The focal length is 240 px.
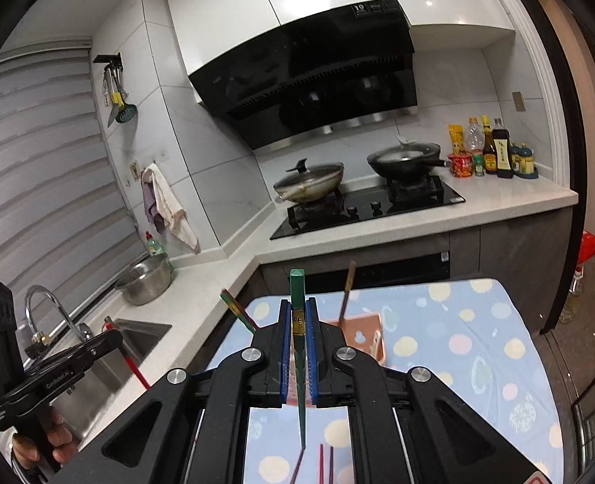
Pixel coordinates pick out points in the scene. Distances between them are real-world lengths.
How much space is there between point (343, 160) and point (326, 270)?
656mm

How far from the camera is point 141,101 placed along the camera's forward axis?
70.1 cm

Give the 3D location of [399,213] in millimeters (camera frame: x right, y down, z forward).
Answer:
(350, -99, 772)

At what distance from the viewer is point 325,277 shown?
84.8 centimetres

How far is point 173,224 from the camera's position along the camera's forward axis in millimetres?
864

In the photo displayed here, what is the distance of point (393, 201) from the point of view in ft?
2.886

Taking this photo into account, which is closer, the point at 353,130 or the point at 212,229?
the point at 212,229

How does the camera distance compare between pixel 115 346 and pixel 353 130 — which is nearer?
pixel 115 346

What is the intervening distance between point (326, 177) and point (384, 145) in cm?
44.7

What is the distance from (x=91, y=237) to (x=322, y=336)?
3.682 ft

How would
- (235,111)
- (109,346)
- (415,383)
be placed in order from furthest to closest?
(235,111), (109,346), (415,383)

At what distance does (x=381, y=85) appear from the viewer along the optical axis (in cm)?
85.1

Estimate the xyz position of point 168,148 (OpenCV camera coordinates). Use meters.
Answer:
(-0.486, -0.357, 0.770)

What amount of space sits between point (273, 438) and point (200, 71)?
1.175 m

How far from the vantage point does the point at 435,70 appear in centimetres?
83.5

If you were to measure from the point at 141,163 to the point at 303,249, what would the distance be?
770mm

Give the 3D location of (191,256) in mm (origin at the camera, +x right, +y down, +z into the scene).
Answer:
(-455, 58, 963)

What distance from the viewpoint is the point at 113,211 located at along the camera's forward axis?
0.886 meters

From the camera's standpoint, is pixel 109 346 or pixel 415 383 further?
pixel 109 346

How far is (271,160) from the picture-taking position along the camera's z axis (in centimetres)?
129.8

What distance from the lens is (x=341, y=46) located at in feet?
2.148

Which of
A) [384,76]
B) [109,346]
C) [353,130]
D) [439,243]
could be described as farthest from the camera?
[353,130]

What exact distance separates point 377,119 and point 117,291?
1.430m
